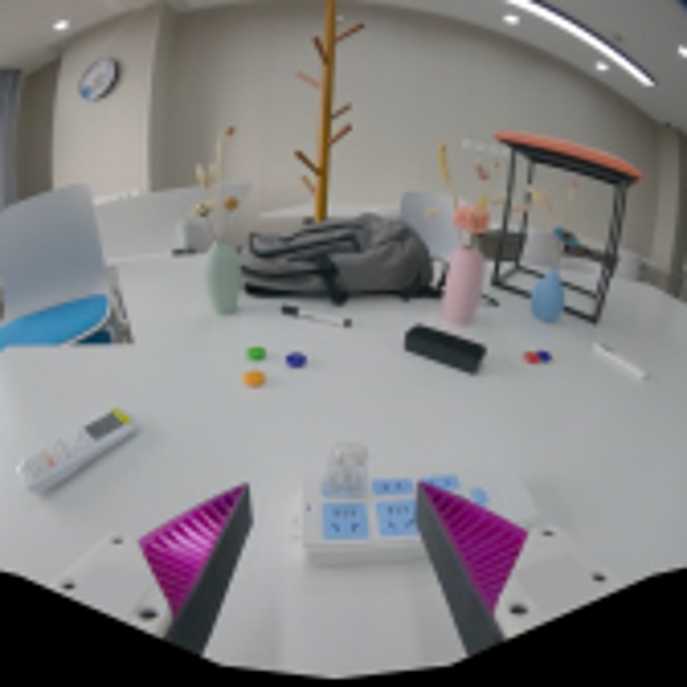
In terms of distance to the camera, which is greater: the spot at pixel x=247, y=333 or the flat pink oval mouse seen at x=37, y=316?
not in this picture
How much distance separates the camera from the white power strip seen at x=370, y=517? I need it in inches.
10.6 inches
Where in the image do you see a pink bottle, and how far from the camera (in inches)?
x=472, y=276, 26.4 inches
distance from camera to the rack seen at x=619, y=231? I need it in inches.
27.2 inches
